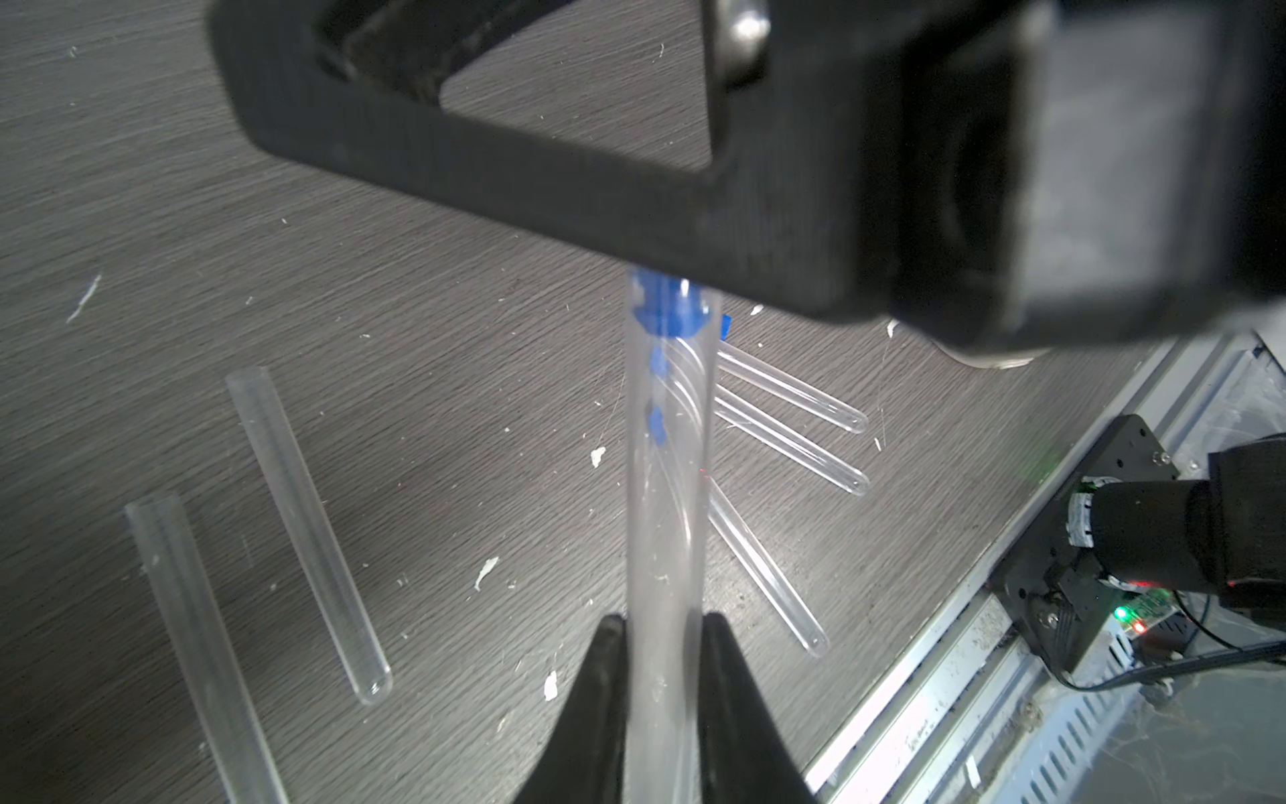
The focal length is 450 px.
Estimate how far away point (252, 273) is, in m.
0.220
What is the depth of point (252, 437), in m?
0.205
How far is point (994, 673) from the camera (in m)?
0.280
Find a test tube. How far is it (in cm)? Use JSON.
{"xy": [252, 389], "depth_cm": 20.9}
